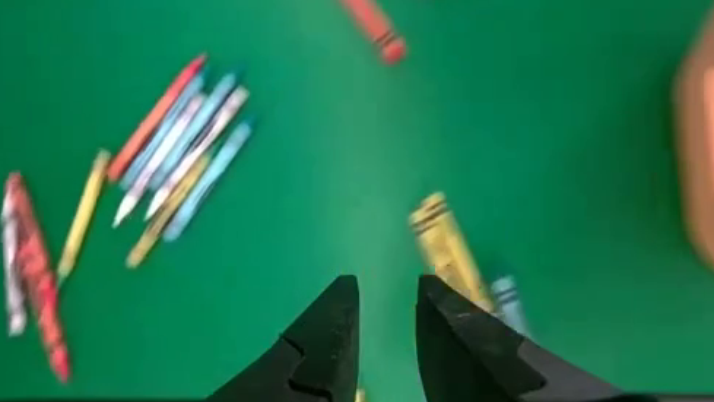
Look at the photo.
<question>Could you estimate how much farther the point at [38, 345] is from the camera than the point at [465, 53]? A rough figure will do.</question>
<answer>0.04 meters</answer>
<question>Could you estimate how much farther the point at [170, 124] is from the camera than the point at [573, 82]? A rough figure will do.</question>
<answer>0.05 meters</answer>
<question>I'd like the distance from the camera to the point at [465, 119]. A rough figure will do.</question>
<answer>0.26 meters</answer>
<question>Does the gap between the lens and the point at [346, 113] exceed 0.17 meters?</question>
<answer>yes</answer>
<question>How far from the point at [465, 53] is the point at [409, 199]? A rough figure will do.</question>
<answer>0.08 meters</answer>
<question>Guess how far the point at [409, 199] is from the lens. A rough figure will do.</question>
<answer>0.26 meters</answer>
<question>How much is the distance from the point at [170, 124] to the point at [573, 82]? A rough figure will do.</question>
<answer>0.23 meters</answer>
